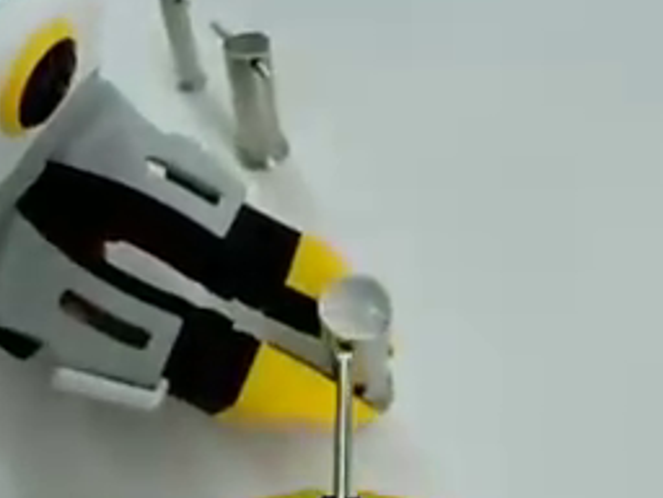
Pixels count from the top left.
Compare point [133, 488] with point [537, 335]: which one is closer to the camera?
Point [133, 488].

Who is nearer to the camera, point [221, 395] or point [462, 444]?
Point [221, 395].

Point [73, 307] or point [415, 206], which one's closer?
Point [73, 307].

So is point [589, 385] further from the camera than 8 cm, would you say? (Y/N)
Y.

